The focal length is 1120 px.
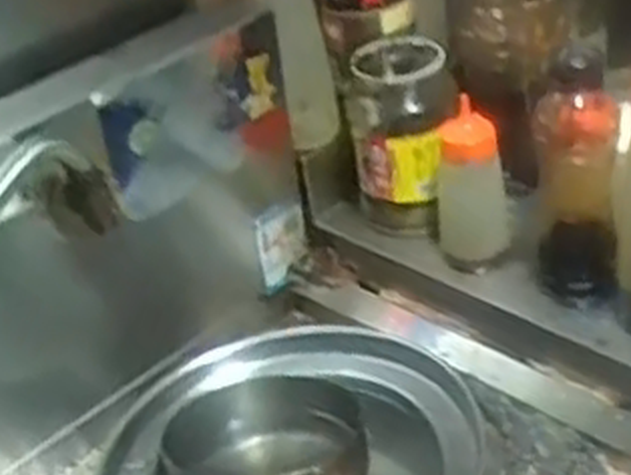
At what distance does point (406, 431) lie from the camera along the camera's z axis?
96.4 centimetres

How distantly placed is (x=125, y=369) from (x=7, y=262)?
15.8 cm

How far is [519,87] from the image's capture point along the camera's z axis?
105.9 centimetres

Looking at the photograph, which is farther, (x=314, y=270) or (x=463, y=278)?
(x=314, y=270)

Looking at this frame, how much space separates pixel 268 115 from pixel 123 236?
0.706ft

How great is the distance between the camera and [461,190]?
101.0 centimetres

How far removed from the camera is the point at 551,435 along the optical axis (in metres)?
0.896

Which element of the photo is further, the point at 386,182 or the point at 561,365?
the point at 386,182

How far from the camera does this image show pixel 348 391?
983 mm

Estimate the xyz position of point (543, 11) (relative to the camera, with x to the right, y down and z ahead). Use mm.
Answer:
(231, -228, 1144)

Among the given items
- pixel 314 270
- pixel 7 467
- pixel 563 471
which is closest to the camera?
pixel 563 471

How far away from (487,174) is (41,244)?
17.85 inches

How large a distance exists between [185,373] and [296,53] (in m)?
0.302

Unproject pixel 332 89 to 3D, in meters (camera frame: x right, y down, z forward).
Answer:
(0.018, -0.140, 1.095)

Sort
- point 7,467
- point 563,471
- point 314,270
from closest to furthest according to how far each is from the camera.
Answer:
point 563,471
point 7,467
point 314,270

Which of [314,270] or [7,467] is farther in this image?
[314,270]

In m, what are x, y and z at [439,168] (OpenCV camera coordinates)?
(0.111, -0.062, 1.008)

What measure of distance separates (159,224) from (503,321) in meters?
0.360

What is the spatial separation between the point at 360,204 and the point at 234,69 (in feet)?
0.740

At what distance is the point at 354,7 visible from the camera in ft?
3.643

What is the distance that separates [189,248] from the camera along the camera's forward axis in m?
1.137

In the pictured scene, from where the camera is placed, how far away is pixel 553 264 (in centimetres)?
95.9

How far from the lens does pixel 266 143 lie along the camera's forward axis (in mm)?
1046
